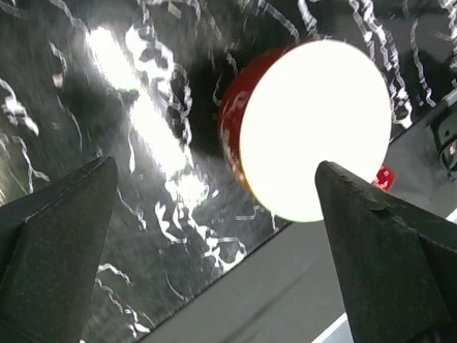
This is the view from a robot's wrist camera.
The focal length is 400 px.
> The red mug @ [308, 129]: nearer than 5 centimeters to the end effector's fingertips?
no
